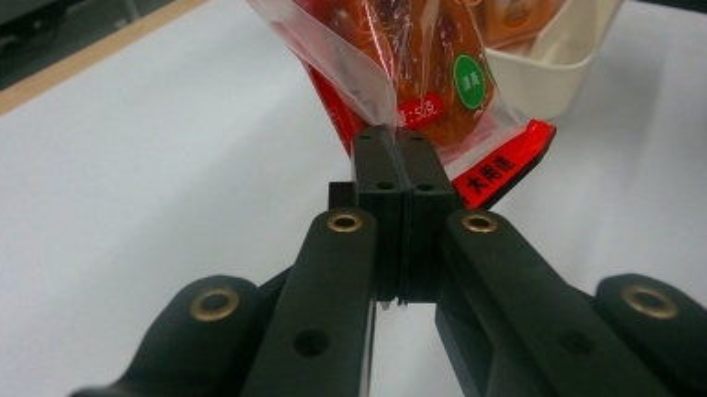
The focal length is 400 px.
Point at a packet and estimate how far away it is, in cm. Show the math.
Location: (368, 15)
Edges: (322, 101), (463, 3)
Size in pixels = √((463 − 322)² + (101 − 3)²) = 172 px
Actual size ≈ 6.0 cm
Depth = focal length × actual size / size in pixels = 400 × 6.0 / 172 = 14.0 cm
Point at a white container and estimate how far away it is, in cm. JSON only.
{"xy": [540, 78], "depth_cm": 24.6}
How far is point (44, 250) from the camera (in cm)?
22.9
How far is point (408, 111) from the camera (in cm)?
13.8
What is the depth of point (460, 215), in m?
0.08
